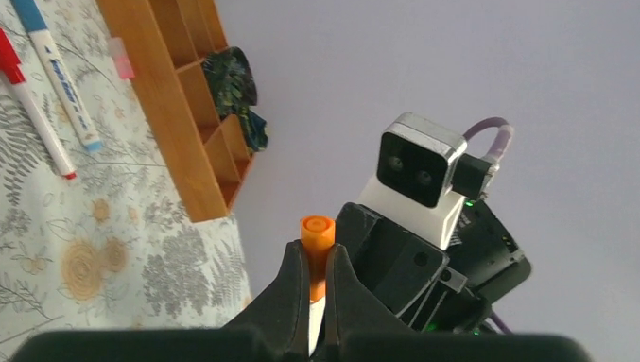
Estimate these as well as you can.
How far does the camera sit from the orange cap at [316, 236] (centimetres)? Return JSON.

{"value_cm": 13.4}

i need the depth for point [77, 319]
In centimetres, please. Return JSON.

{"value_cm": 28.4}

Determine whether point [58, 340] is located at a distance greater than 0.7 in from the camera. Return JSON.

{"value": true}

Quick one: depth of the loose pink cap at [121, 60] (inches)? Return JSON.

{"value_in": 16.1}

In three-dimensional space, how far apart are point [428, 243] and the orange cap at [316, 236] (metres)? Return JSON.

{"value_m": 0.104}

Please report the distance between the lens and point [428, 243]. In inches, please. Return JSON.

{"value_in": 8.5}

